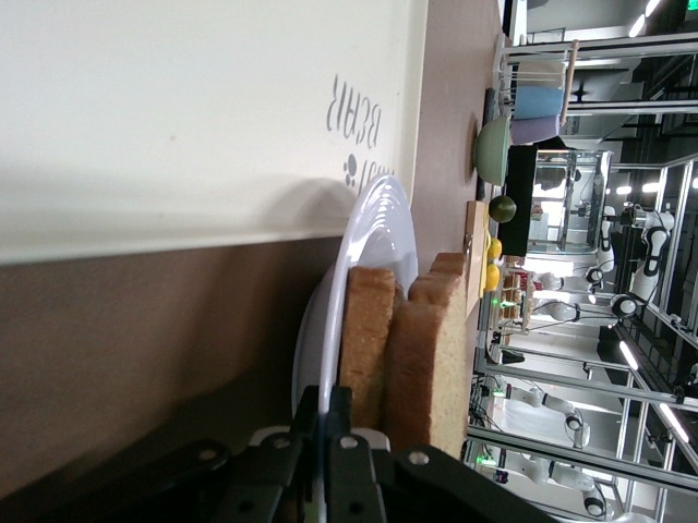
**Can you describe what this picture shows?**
A black gripper is at the edge of a white plate holding bread on a brown table, beside a cream mat with printed writing, with bowls, fruit and white robot arms in the background, all seen sideways.

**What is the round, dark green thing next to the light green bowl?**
It looks like a dark green fruit, such as a lime or an avocado.

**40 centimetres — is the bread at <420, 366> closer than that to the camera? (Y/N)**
Y

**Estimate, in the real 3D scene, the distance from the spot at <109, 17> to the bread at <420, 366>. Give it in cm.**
About 13.9 centimetres apart.

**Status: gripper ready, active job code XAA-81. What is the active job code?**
The active job code is XAA-81.

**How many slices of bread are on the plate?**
Two slices

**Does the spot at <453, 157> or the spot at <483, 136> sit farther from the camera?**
The spot at <483, 136> is further away.

